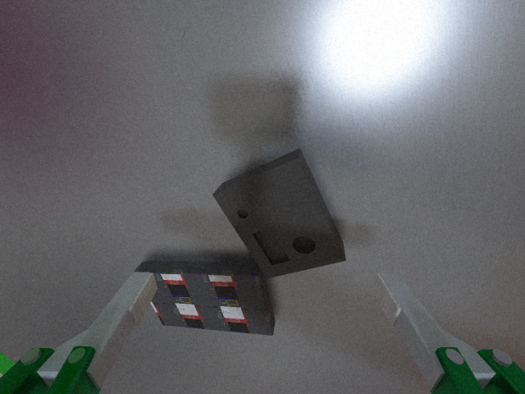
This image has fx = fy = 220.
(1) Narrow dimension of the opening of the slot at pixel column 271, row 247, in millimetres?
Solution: 17
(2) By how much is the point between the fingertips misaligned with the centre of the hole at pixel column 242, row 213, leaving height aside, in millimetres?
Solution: 28
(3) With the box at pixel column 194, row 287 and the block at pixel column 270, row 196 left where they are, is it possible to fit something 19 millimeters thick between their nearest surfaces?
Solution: Nope.
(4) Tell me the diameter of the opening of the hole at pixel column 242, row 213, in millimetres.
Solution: 8
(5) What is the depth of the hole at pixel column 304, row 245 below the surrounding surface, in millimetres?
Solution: 7
